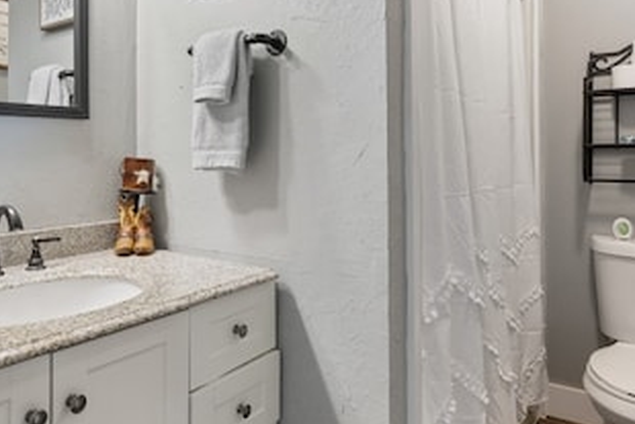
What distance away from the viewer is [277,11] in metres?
1.29

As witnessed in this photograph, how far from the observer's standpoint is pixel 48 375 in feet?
2.64

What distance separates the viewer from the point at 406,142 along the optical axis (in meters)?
1.22

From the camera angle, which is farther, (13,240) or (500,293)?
(500,293)

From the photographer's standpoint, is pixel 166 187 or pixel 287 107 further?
pixel 166 187

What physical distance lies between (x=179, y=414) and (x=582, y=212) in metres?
2.04

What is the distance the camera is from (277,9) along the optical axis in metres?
1.29

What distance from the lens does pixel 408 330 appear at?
126 cm

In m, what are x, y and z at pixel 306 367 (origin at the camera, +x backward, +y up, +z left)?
(-1.33, -0.38, 0.04)

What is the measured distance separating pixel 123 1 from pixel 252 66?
576 millimetres

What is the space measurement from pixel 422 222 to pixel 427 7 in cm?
54

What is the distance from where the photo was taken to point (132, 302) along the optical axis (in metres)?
1.02

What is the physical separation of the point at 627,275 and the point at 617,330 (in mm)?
227

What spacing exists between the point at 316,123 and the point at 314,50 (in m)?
0.19

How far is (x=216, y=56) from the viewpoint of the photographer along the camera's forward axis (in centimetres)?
128

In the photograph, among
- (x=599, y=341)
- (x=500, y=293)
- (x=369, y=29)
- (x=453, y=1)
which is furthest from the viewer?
(x=599, y=341)

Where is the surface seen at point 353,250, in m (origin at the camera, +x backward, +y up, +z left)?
(-1.24, -0.08, -0.07)

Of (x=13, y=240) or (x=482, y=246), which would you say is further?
(x=482, y=246)

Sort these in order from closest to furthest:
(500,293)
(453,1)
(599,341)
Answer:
(453,1) < (500,293) < (599,341)

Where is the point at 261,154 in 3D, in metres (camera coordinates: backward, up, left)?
(-1.36, 0.16, 0.16)

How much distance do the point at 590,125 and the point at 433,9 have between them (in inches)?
53.0

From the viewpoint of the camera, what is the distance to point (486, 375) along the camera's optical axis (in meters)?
1.68

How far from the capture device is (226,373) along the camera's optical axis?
1.19 meters
